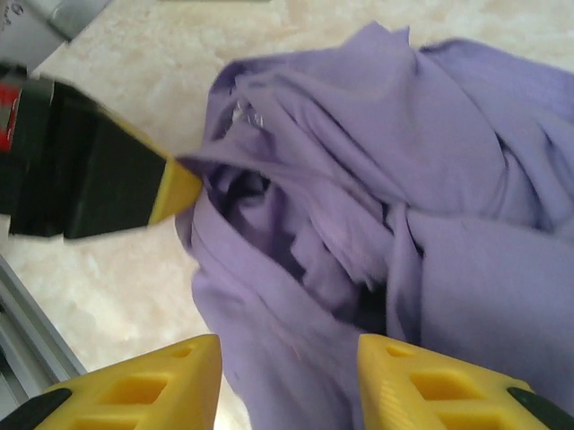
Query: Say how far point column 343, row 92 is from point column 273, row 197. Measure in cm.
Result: 7.0 centimeters.
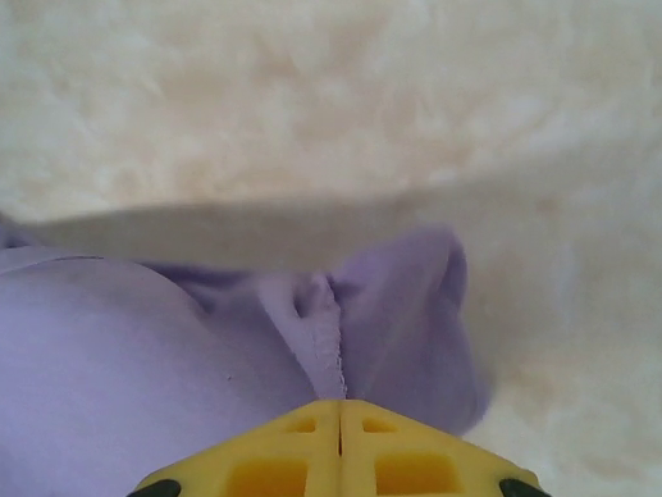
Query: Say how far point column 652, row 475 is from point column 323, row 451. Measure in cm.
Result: 19.5 centimeters.
